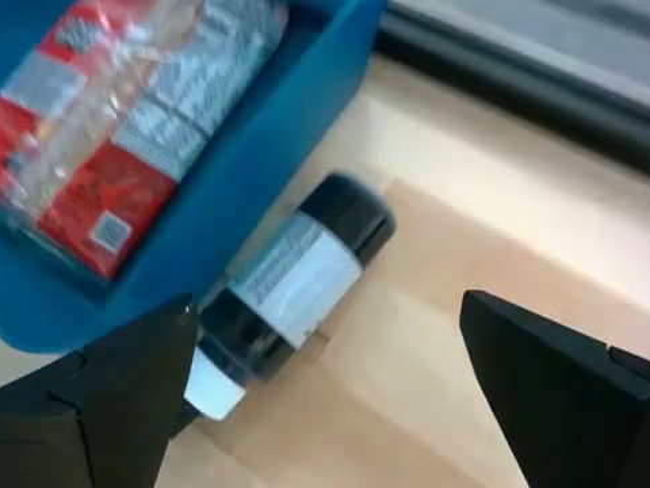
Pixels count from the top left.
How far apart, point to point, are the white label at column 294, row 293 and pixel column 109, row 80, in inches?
Roughly 5.5 inches
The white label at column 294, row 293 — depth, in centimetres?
Roughly 14.9 centimetres
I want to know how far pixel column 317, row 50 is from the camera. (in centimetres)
Roughly 14.4 centimetres
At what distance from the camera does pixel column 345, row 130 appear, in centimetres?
Roughly 20.6 centimetres
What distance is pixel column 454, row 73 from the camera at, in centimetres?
Roughly 20.5 centimetres
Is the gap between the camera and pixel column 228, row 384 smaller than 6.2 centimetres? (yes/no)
No
